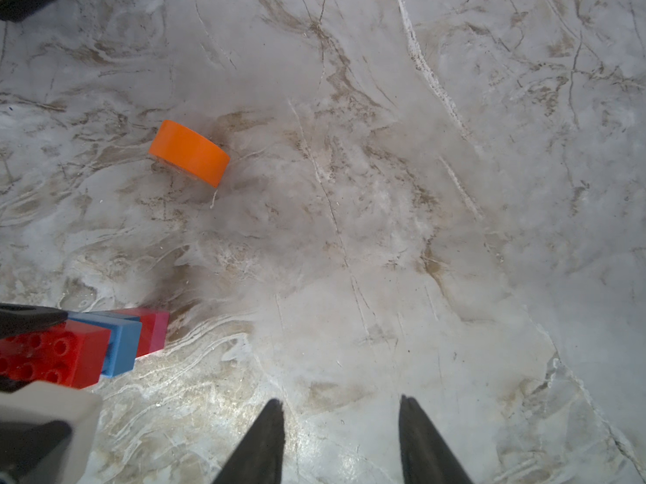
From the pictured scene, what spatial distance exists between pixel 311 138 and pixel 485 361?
252 mm

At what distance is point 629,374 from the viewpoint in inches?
9.34

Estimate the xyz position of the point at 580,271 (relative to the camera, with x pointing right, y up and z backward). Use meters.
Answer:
(0.237, -0.025, -0.252)

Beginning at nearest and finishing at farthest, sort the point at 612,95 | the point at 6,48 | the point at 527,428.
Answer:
1. the point at 527,428
2. the point at 612,95
3. the point at 6,48

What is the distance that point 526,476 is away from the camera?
0.23 m

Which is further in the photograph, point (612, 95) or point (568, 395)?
point (612, 95)

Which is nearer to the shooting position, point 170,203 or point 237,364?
point 237,364

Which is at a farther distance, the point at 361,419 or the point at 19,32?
the point at 19,32

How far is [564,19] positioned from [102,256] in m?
0.51

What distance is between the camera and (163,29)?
32.2cm

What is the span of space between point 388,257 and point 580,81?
25.2 centimetres

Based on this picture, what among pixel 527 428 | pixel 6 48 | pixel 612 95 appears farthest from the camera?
pixel 6 48

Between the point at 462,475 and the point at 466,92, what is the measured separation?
0.31m

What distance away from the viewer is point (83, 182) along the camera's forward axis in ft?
1.01

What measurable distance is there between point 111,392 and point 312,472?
193 mm

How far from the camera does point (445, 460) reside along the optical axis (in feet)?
0.21

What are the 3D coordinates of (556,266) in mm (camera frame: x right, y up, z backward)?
(215, -21, -255)

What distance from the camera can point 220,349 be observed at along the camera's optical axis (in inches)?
10.76

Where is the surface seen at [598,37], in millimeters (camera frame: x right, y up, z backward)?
(279, 193, -279)

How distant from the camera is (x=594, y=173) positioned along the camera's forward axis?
262mm

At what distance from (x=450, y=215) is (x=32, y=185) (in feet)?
1.34

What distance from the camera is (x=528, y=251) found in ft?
0.85

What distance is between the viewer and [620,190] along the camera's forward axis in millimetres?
258
